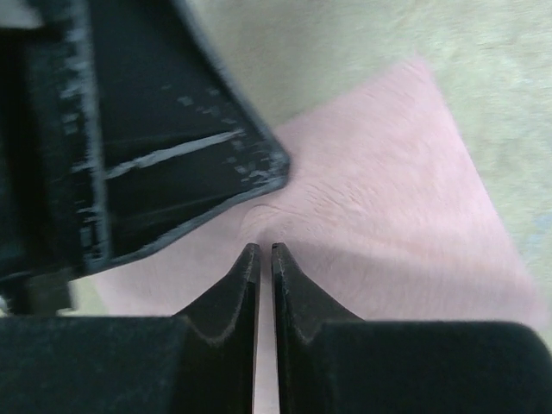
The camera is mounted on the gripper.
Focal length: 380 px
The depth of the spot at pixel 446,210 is 14.4 cm.
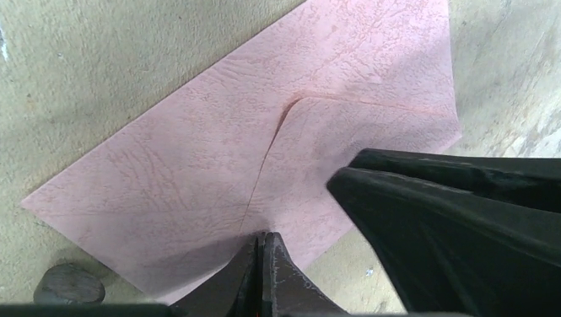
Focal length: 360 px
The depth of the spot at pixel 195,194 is 12.4 cm.
